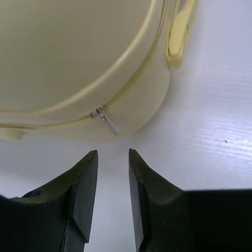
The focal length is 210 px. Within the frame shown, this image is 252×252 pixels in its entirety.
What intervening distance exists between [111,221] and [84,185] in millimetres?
169

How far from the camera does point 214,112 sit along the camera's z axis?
0.807 feet

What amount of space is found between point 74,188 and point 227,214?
6.2 centimetres

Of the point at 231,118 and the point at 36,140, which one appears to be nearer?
the point at 231,118

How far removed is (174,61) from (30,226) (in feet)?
0.57

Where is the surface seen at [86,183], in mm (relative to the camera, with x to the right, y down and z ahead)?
(-18, 27, 96)

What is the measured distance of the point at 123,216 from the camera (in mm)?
237

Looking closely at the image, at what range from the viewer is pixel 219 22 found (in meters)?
0.29

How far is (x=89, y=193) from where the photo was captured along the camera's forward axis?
0.346ft

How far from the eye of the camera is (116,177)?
25.8cm

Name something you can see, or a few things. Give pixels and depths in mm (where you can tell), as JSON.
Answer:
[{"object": "handle", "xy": [179, 37], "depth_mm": 183}, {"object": "luggage", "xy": [56, 52]}]

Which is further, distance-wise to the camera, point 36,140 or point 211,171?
point 36,140

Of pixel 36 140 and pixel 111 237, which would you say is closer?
pixel 111 237

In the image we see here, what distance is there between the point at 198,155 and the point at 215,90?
8.5 centimetres

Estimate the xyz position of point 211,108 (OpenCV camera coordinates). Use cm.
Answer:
(10.2, -2.0, 24.9)

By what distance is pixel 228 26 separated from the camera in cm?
28.3

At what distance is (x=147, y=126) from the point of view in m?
0.27

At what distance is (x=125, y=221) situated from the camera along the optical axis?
23.4 cm
